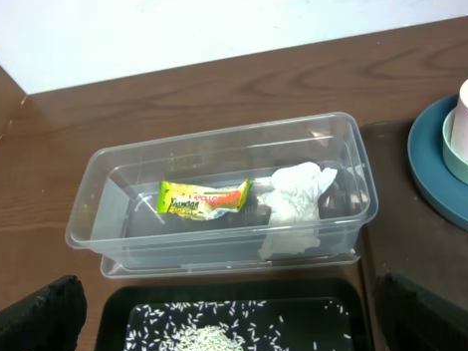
The yellow-green-orange snack wrapper sits, compared with the rice-strewn black tray at column 315, row 304, to the left in the photo.
the on-screen vertical direction for getting the white tissue to the rice-strewn black tray at column 315, row 304 is down
For the yellow-green-orange snack wrapper versus the rice-strewn black tray at column 315, row 304 in the camera frame, the vertical direction is up.
Increasing the gripper's distance from the white tissue requires a lateral move to the left.
